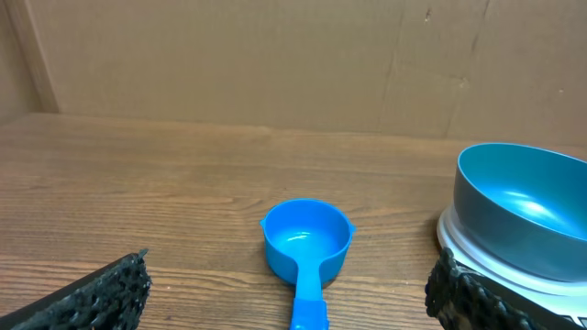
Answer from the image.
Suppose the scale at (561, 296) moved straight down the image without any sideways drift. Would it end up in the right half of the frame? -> yes
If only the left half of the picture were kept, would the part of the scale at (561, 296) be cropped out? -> yes
